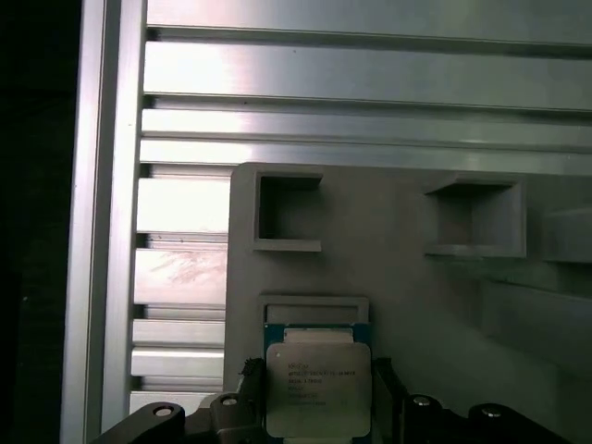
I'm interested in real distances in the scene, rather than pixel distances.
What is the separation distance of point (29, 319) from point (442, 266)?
1.189m

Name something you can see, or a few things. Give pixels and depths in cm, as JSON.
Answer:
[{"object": "cpu", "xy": [316, 388], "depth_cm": 14.8}]

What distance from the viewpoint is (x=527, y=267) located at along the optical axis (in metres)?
0.205

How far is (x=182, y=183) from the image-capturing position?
0.208 meters

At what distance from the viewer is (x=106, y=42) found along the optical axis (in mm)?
208

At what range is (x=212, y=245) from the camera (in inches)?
8.18

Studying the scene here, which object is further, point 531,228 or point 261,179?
point 531,228

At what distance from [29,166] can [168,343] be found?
1093 mm

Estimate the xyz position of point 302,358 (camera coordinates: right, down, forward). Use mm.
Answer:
(3, 53, 149)

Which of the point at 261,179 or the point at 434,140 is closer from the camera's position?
the point at 261,179

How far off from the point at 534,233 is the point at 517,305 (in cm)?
5.4

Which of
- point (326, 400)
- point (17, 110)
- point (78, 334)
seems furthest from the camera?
point (17, 110)

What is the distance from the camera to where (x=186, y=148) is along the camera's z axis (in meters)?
0.209

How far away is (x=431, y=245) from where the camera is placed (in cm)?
19.9

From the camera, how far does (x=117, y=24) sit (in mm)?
210

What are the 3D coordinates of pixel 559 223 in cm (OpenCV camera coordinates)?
(14.3, -0.2, 19.6)

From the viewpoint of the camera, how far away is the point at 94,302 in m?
0.204

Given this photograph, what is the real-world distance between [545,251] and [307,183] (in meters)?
0.141
